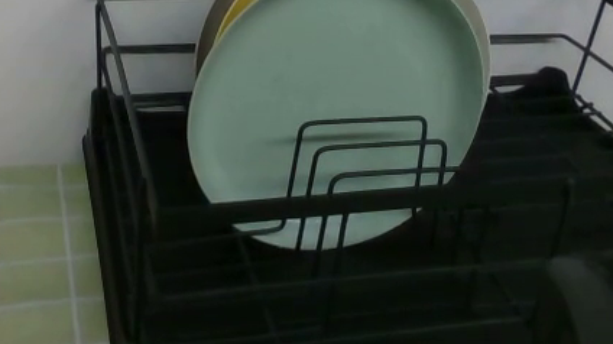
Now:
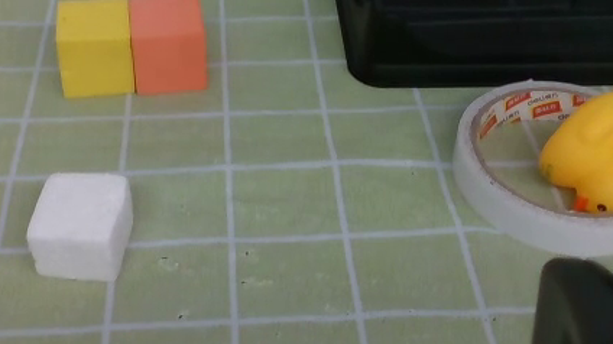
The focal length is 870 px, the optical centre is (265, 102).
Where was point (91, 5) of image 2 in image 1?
out of view
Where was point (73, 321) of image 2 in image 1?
out of view
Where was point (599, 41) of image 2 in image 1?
out of view
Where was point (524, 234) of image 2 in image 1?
out of view
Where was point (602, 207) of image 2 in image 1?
out of view
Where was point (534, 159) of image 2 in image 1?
out of view
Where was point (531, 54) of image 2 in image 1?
out of view
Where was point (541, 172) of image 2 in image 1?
out of view
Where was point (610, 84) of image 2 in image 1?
out of view
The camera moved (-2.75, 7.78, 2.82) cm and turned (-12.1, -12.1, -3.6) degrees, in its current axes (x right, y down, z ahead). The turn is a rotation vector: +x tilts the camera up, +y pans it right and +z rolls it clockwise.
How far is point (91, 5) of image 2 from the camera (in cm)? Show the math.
Same point in image 1: out of view, so can't triangulate
Estimated depth ~ 45.4 cm
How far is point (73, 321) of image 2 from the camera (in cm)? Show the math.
Same point in image 1: out of view, so can't triangulate
Estimated depth ~ 35.0 cm
